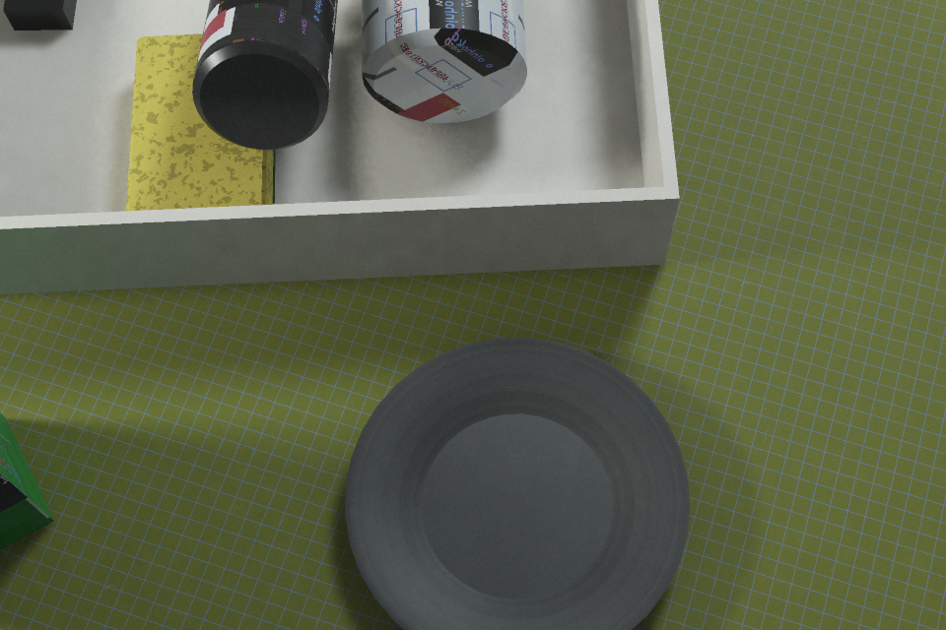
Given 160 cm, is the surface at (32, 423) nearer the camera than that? Yes.
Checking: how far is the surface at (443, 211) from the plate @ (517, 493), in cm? 14.6 cm or so.
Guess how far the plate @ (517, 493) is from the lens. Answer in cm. It's about 70.4 cm away.
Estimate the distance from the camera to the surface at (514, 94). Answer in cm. It's 76.4 cm away.
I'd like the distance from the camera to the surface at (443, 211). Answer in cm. Close to 69.1 cm.
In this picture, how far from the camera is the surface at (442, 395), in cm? Around 71.7 cm.
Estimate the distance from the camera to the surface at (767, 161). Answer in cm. It's 78.0 cm away.
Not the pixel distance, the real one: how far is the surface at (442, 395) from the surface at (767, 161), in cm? It comes to 22.7 cm.
